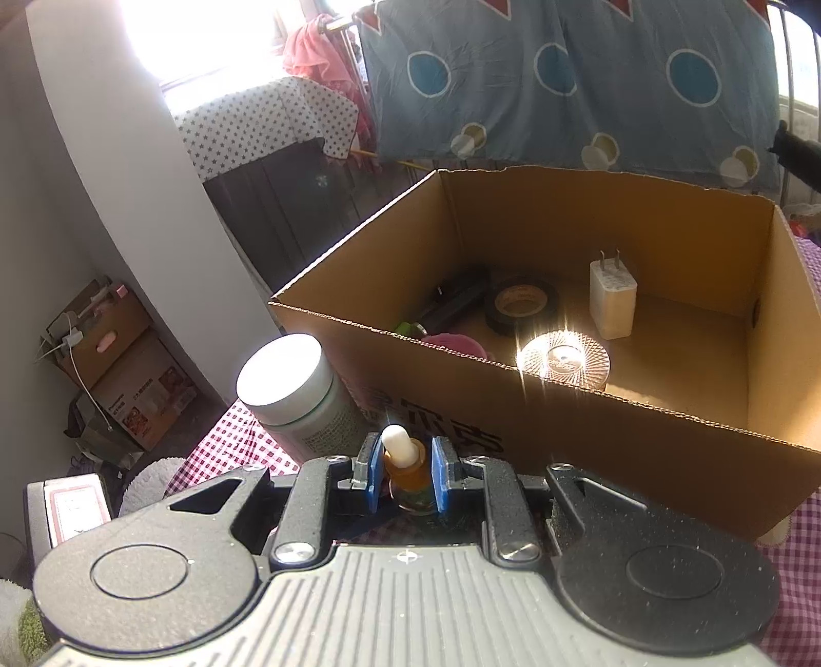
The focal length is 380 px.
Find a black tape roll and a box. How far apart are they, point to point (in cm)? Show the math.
Black tape roll: pixel (523, 307), depth: about 30.9 cm
Box: pixel (734, 339), depth: about 22.3 cm
Gap across the image: about 16.6 cm
Depth gap = 30.9 - 22.3 = 8.6 cm
Straight-line distance = sqrt(gap across the image^2 + depth gap^2) = sqrt(16.6^2 + 8.6^2) = 18.7 cm
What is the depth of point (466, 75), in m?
1.21
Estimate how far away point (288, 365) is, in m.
0.18
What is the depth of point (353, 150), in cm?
161.3
